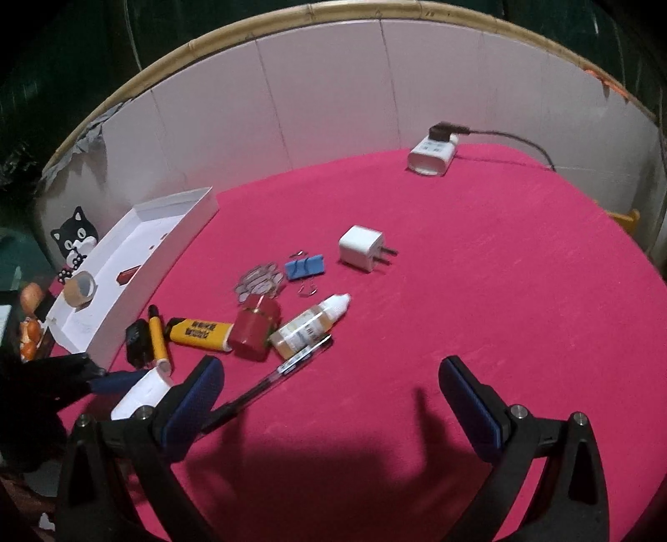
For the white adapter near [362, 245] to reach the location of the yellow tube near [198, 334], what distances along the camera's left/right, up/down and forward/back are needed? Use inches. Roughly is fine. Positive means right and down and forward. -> -5, +3, +0
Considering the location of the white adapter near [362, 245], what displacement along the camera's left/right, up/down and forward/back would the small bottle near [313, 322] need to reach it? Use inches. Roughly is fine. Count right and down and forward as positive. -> +1, -2, +1
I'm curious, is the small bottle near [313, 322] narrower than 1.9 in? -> yes
